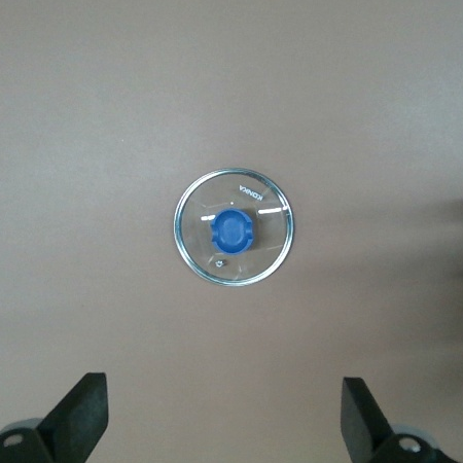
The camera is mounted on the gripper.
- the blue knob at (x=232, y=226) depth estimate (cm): 53
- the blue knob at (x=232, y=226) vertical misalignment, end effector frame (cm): 6 up
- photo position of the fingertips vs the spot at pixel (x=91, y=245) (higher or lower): lower
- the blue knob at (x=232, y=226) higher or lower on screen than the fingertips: higher
